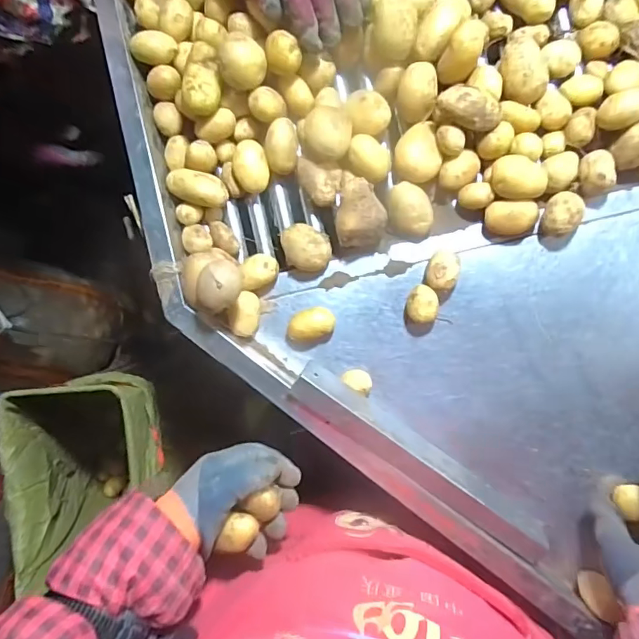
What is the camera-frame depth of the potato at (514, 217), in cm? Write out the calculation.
Edge pixels: (483, 218), (538, 218)
True span across the view ≈ 5.7 cm
Apparent span = 538 - 483 = 55 px
Focal length ≈ 490 px
Distance from the camera = focal length × true span / apparent span = 490 × 5.7 / 55 = 50.8 cm
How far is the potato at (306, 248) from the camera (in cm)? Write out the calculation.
Edge pixels: (281, 248), (331, 248)
True span across the view ≈ 5.5 cm
Apparent span = 331 - 281 = 50 px
Distance from the camera = focal length × true span / apparent span = 490 × 5.5 / 50 = 53.9 cm
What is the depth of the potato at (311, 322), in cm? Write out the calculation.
Edge pixels: (286, 331), (335, 319)
True span across the view ≈ 5.5 cm
Apparent span = √((335 - 286)² + (331 - 319)²) = 50 px
Distance from the camera = focal length × true span / apparent span = 490 × 5.5 / 50 = 53.9 cm
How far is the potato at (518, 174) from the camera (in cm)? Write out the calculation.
Edge pixels: (489, 177), (548, 177)
True span across the view ≈ 5.9 cm
Apparent span = 548 - 489 = 59 px
Distance from the camera = focal length × true span / apparent span = 490 × 5.9 / 59 = 49.0 cm
